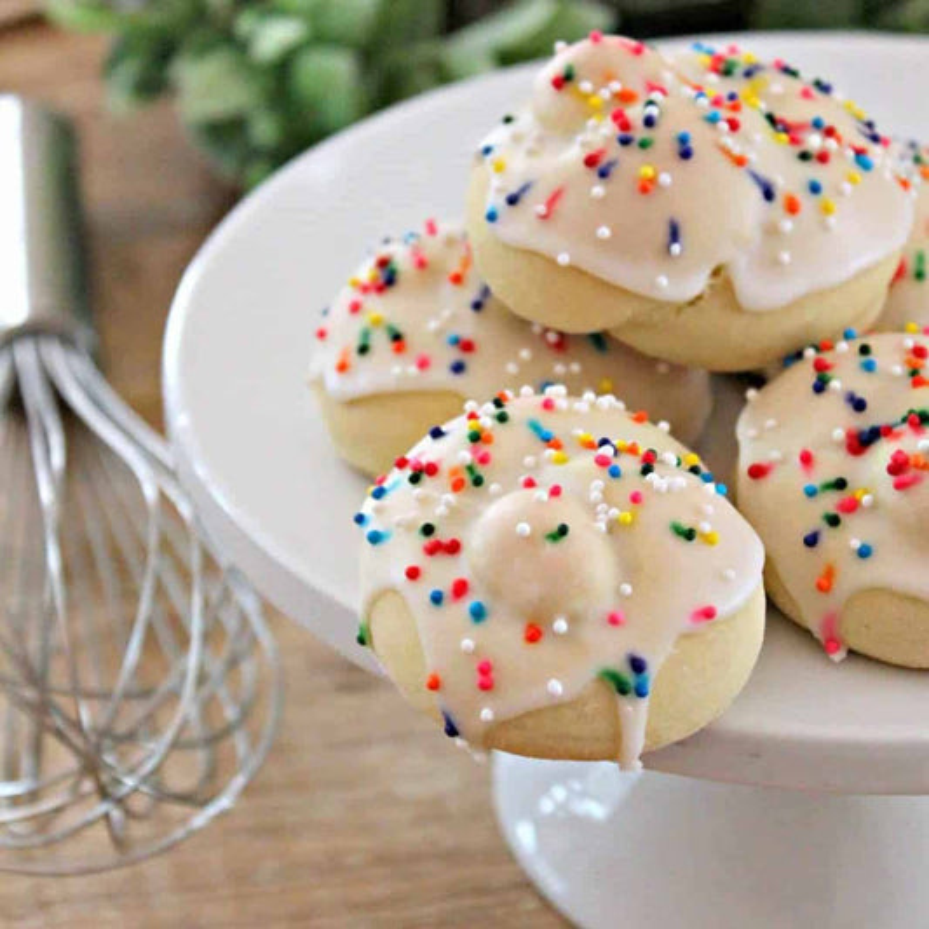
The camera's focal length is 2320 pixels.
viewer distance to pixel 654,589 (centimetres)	30.1
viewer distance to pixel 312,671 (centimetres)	45.3
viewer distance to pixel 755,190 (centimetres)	33.1
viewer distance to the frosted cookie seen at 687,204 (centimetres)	32.7
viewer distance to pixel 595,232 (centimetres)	32.6
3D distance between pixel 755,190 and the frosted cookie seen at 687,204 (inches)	0.4
